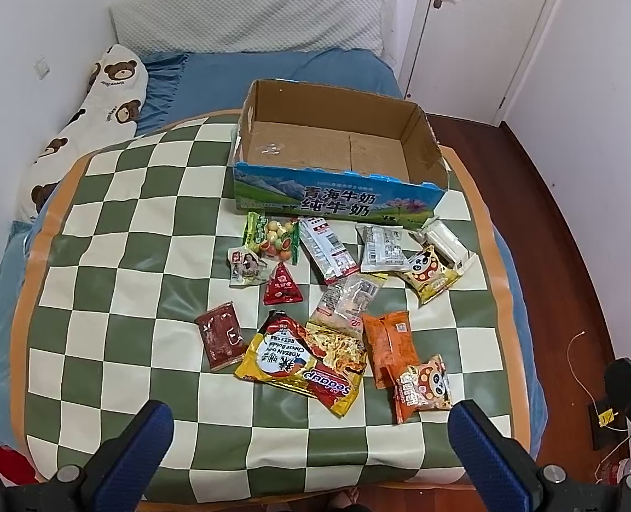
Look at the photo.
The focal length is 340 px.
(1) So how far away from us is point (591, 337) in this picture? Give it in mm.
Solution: 1337mm or so.
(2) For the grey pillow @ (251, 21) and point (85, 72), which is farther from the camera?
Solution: The grey pillow @ (251, 21) lies farther out.
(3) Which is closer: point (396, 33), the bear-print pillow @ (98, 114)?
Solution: The bear-print pillow @ (98, 114) is closer.
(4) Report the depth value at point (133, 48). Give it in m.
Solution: It's 1.509m away.
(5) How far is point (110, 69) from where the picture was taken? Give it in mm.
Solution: I'd say 1246mm.
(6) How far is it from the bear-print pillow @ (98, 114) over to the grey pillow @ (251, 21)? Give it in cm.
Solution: My estimate is 99.6cm.
